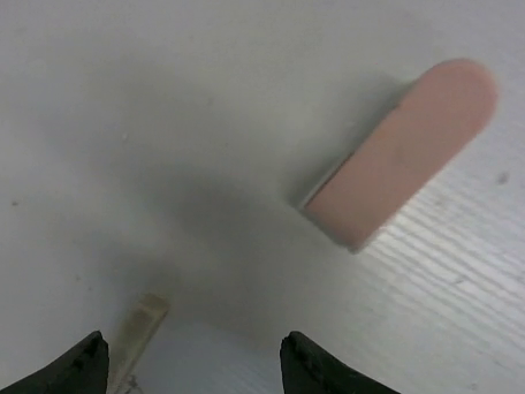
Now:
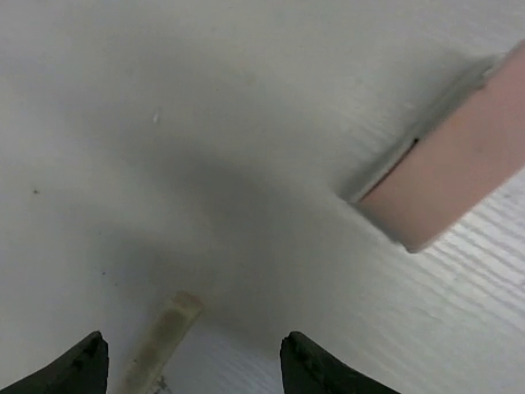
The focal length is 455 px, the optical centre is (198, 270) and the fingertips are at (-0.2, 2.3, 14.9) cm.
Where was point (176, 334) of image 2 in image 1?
[145, 334]
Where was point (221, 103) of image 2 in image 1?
[186, 122]
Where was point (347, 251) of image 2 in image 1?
[298, 254]
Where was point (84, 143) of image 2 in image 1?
[61, 159]
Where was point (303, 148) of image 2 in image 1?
[255, 160]
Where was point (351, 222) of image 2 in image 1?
[300, 227]
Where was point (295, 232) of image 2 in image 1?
[251, 236]
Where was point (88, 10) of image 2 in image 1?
[66, 39]
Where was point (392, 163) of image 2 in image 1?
[330, 173]
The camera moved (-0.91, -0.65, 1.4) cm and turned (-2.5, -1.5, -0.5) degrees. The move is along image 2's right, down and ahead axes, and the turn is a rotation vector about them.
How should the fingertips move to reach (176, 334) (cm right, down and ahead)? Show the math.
Match in image 1: (145, 334)
Lens distortion: small
Without the rotation = (145, 334) rotated by (2.5, 1.5, 0.5) degrees = (157, 313)
Shift in y = 313 - 334 = -21 px
Pixels from centre = 313 - 270 = 43 px
Depth = (focal length · move down - pixels from centre · move ahead) / shift = (455 · (-0.65) - 43 · 1.4) / (-21) = (-295.75 - 60.2) / (-21) = -355.95 / (-21) = 16.9 cm
Right of the camera = (x - centre x) · depth / focal length = (176 - 198) · 16.9 / 455 = -0.8 cm
Down from the camera = (y - centre y) · depth / focal length = (334 - 270) · 16.9 / 455 = 2.4 cm
Offset = (right, down, depth) - fingertips = (-0.8, 2.4, 16.9) - (-0.2, 2.3, 14.9) = (-0.6, 0.1, 2.0) cm
Between the fingers? maybe
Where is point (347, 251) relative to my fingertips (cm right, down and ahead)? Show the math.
Match in image 1: (298, 254)
Lens distortion: small
Without the rotation = (298, 254) rotated by (2.5, 1.5, 0.5) degrees = (311, 235)
Shift in x = 311 - 347 = -36 px
Pixels from centre = 311 - 198 = 113 px
Depth = (focal length · move right - pixels from centre · move ahead) / shift = (455 · (-0.91) - 113 · 1.4) / (-36) = (-414.05 - 158.2) / (-36) = -572.25 / (-36) = 15.9 cm
Right of the camera = (x - centre x) · depth / focal length = (347 - 198) · 15.9 / 455 = 5.2 cm
Down from the camera = (y - centre y) · depth / focal length = (251 - 270) · 15.9 / 455 = -0.7 cm
Offset = (right, down, depth) - fingertips = (5.2, -0.7, 15.9) - (-0.2, 2.3, 14.9) = (5.4, -3.0, 1.0) cm
Between the fingers? no
